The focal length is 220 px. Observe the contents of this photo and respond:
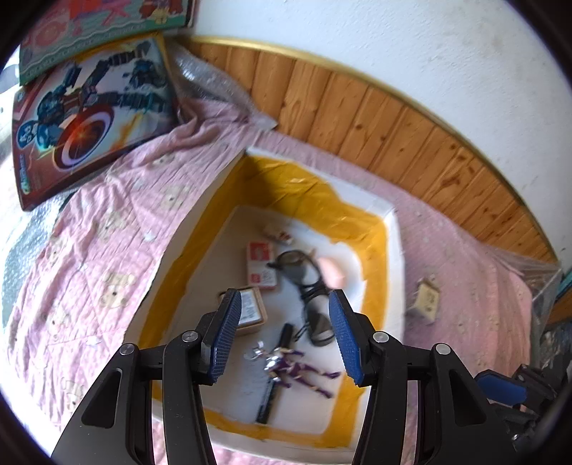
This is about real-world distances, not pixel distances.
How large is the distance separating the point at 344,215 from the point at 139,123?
45.2 cm

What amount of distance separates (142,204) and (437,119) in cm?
65.0

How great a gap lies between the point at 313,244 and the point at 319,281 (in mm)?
81

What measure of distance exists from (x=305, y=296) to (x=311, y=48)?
20.32 inches

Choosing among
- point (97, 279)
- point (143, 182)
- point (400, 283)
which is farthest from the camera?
point (143, 182)

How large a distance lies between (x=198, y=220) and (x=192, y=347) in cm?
17.5

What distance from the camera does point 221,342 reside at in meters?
0.081

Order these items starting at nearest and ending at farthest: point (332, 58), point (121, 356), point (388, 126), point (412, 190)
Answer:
point (121, 356) < point (332, 58) < point (388, 126) < point (412, 190)

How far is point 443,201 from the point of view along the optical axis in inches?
20.32

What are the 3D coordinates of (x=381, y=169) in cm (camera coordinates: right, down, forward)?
(26.7, -18.2, 53.3)

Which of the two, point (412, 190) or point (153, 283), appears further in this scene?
point (412, 190)

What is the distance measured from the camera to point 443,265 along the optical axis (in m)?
0.419

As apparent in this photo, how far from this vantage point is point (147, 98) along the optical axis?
348 mm

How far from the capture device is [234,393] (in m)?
0.208

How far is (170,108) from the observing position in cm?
38.9

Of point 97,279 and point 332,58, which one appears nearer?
point 97,279

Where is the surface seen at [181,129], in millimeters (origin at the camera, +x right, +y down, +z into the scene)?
(-225, -239, 410)

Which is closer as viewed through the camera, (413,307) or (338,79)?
(413,307)

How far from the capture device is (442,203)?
0.522 m

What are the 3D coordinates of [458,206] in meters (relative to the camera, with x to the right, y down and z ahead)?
(0.524, -0.092, 0.502)

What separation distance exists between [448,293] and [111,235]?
660mm

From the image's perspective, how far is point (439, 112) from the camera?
35.9cm

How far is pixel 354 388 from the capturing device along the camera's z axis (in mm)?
195
